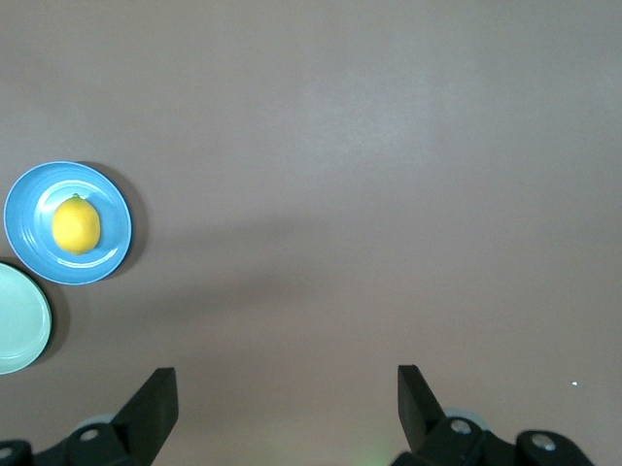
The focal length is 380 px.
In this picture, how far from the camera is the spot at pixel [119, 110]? Roughly 58.6 cm.
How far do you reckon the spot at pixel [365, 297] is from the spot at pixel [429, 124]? Approximately 30.1 cm.
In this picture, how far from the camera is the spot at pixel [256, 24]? Around 56.8 cm.
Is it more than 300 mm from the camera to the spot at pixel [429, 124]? yes
